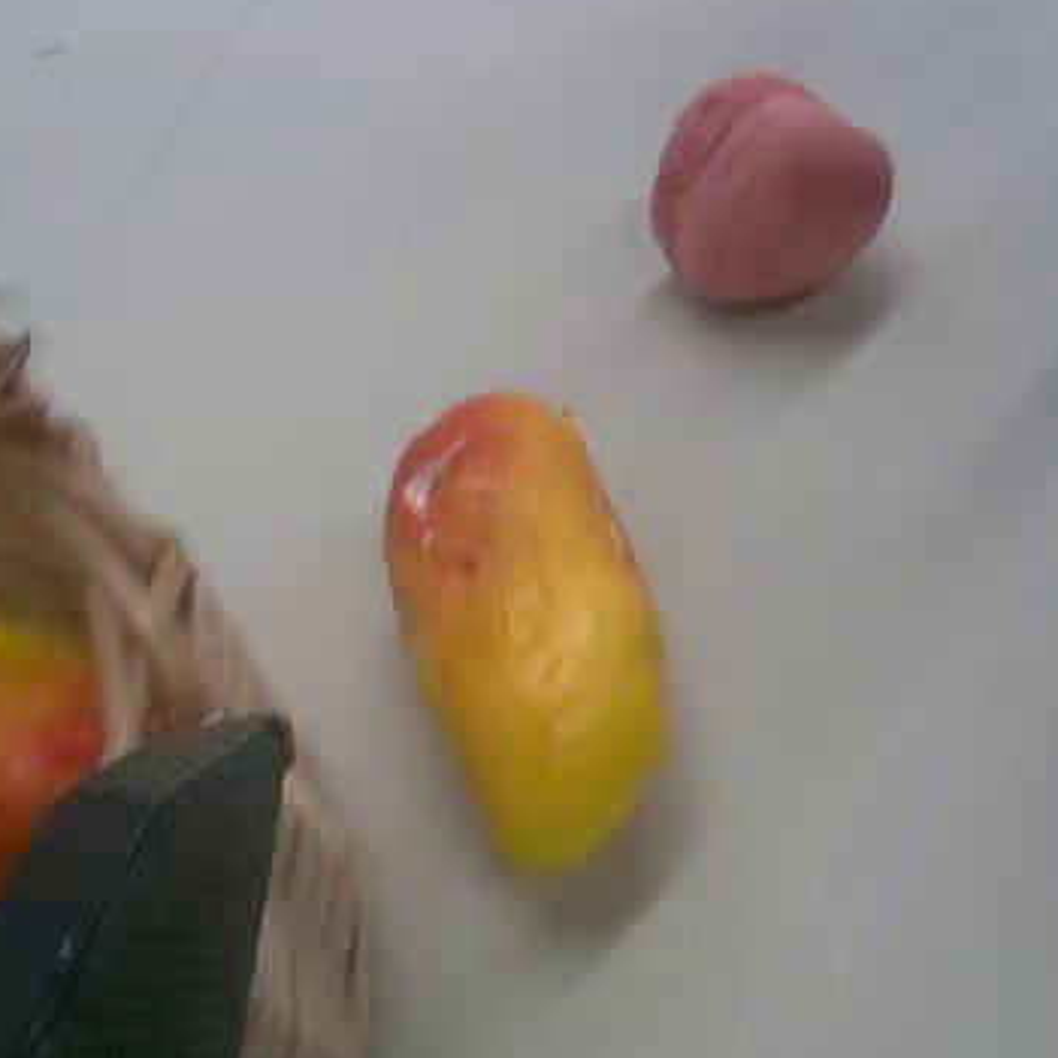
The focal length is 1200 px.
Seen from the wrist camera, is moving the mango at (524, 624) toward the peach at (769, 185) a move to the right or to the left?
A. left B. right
B

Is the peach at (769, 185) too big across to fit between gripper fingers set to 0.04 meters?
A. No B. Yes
B

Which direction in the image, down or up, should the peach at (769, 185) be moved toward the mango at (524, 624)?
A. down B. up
A

